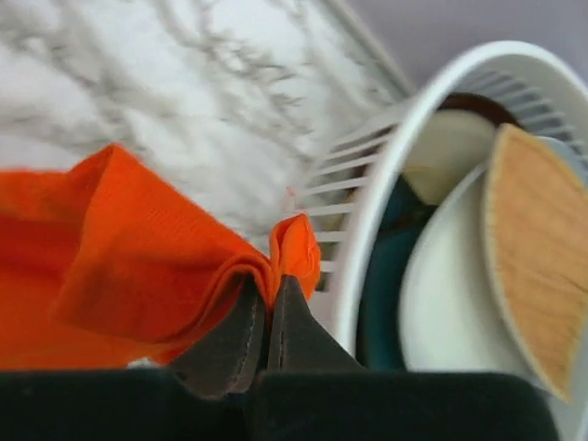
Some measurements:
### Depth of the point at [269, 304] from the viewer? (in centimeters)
11.7 centimeters

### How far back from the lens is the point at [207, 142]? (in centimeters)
40.7 centimeters

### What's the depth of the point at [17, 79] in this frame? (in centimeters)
33.1 centimeters

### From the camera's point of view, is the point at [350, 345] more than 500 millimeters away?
no

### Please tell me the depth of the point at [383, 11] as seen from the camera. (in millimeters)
482 millimeters

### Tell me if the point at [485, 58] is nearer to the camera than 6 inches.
no

